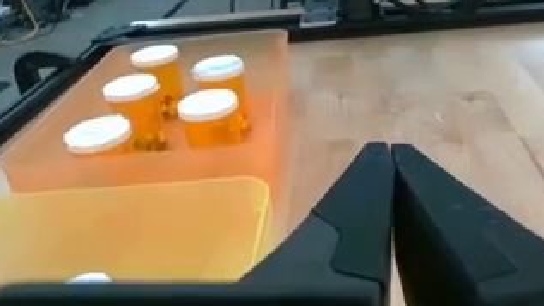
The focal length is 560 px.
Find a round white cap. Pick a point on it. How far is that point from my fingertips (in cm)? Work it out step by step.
Where the fingertips would meet: pixel (392, 171), depth ≈ 11.0 cm
Round white cap: pixel (205, 105), depth ≈ 42.4 cm
Ahead = object depth - fingertip depth = 42.4 - 11.0 = 31.4 cm
Right of the fingertips ≈ -11.4 cm
Down from the fingertips ≈ 0.5 cm
Distance = √(ahead² + right² + down²) = √(31.4² + (-11.4)² + 0.5²) = 33.4 cm
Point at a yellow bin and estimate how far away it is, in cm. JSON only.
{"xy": [174, 231], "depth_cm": 33.6}
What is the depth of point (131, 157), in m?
0.357
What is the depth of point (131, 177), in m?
0.364
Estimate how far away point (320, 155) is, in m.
0.471
